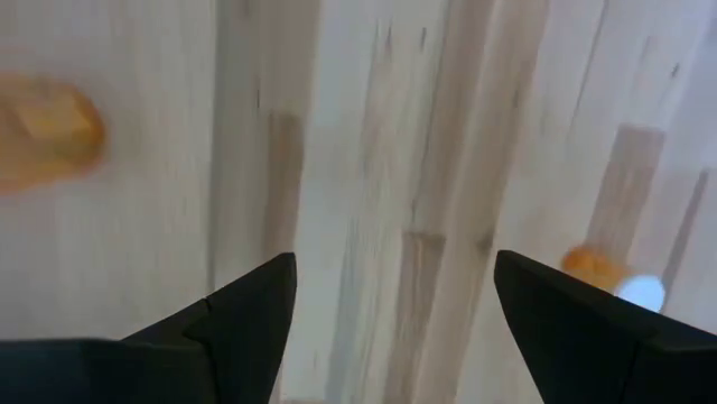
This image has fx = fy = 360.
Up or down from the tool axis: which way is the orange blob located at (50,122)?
up
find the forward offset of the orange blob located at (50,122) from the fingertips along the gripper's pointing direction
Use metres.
approx. 0.182 metres
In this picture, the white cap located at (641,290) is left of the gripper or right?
right
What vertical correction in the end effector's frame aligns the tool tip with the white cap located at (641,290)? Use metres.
down 0.094 metres
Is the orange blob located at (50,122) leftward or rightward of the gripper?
left
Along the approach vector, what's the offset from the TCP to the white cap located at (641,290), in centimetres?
approx. 13.2 centimetres
